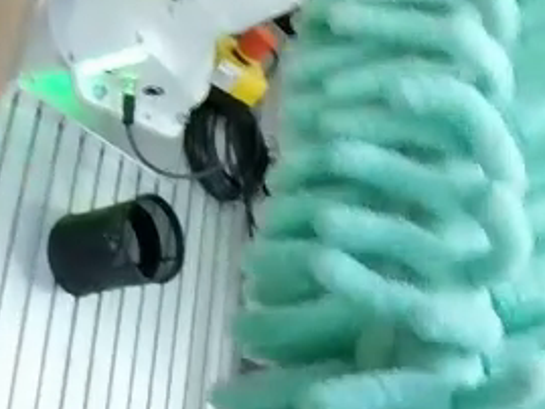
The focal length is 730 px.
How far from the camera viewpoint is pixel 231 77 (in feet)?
3.001

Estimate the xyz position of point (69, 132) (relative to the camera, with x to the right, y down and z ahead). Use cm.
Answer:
(-18.6, -7.0, 66.1)

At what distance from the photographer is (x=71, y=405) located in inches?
23.29

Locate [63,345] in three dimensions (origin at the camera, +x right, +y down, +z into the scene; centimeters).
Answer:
(-17.8, 11.7, 59.6)

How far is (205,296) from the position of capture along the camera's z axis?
0.835m

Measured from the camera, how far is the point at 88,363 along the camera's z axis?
2.047 ft

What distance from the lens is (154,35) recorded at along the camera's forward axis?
24.65 inches

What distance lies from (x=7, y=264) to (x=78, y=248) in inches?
2.42

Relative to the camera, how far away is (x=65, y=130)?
0.655 metres

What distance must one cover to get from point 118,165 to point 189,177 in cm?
12.9

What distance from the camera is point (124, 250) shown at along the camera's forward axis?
0.586 m

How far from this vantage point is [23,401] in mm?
536

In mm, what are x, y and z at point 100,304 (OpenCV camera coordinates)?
(-158, 90, 653)

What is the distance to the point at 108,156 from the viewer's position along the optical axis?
2.330 ft
